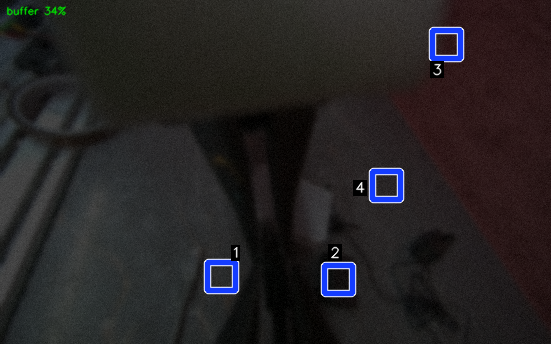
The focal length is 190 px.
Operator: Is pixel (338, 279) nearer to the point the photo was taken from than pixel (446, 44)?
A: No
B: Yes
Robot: B: Yes
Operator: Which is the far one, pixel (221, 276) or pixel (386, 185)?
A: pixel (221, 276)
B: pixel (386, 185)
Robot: B: pixel (386, 185)
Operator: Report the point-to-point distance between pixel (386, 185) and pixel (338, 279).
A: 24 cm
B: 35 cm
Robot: A: 24 cm
